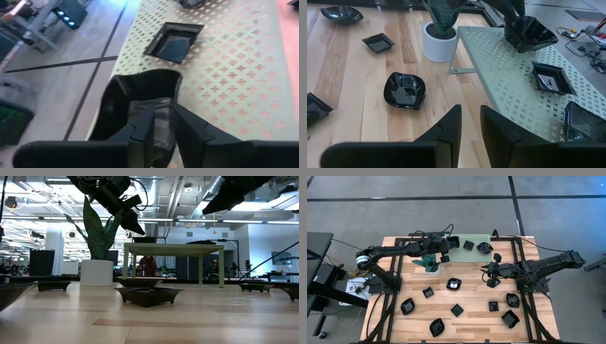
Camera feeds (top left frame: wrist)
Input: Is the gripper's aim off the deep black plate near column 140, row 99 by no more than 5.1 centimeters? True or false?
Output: True.
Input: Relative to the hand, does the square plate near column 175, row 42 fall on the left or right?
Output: Right.
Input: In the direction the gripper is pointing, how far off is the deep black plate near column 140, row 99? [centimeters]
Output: 6.9 centimeters.
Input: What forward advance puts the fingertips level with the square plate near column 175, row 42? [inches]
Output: 4.7 inches.
